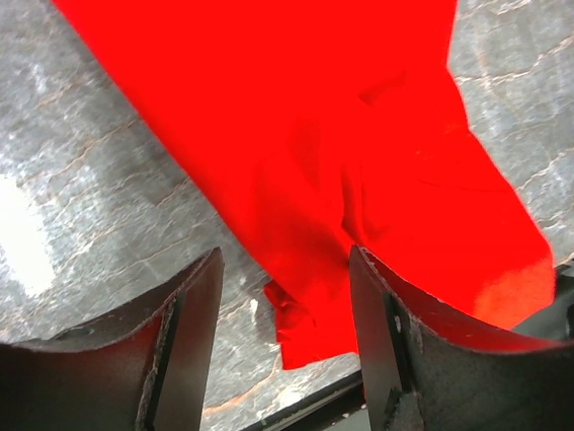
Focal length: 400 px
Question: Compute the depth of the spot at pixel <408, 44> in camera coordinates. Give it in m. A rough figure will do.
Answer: 0.20

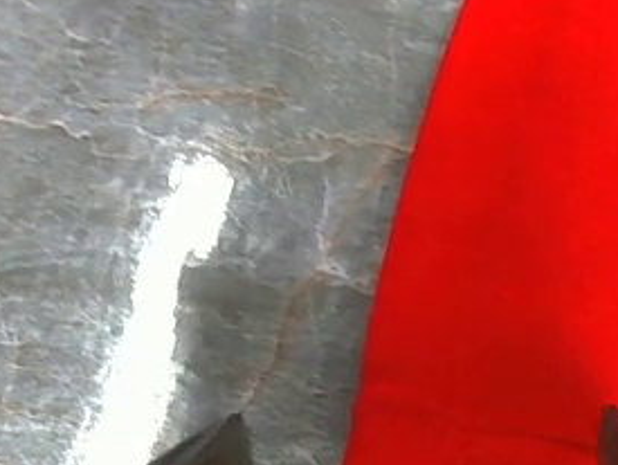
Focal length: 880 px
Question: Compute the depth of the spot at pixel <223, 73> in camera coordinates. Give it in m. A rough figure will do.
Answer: 0.15

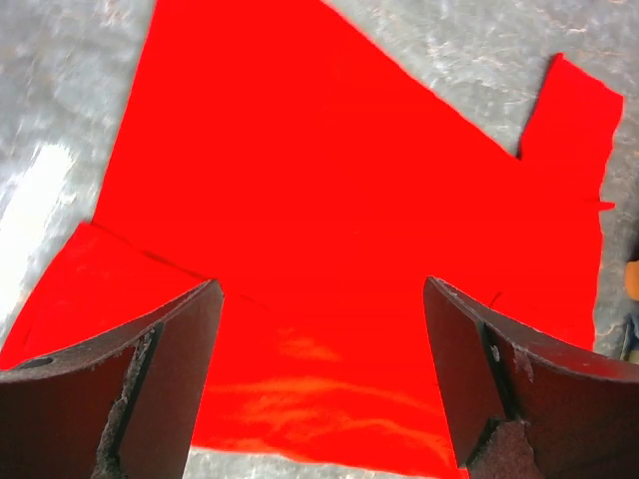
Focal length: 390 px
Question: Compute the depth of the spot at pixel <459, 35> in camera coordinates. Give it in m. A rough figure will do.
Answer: 0.37

